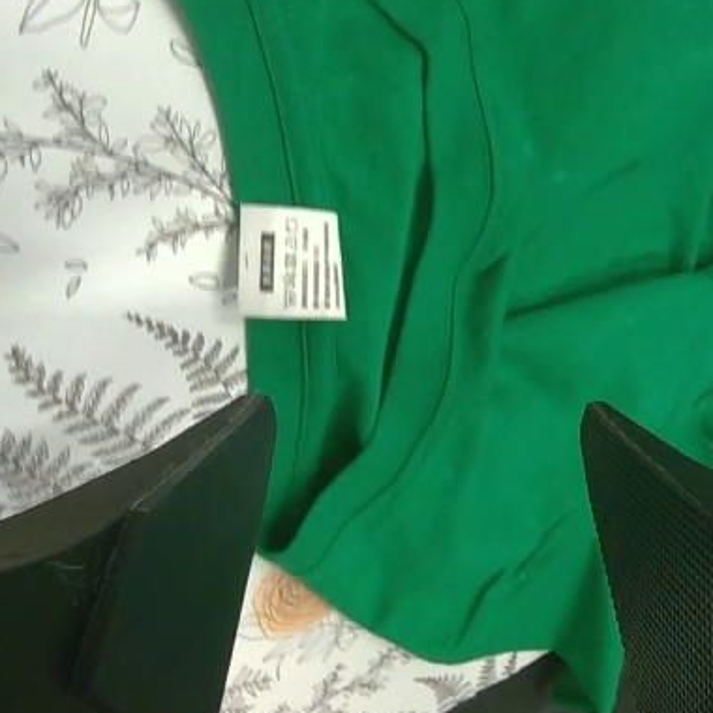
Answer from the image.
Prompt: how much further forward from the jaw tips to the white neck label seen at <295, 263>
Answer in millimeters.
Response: 62 mm

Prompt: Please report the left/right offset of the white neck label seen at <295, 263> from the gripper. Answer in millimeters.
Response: 36 mm left

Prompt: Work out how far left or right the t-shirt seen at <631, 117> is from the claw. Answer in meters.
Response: 0.069 m right

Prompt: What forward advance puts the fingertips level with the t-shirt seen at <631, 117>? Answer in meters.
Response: 0.131 m

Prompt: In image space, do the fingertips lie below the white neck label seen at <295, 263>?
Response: yes

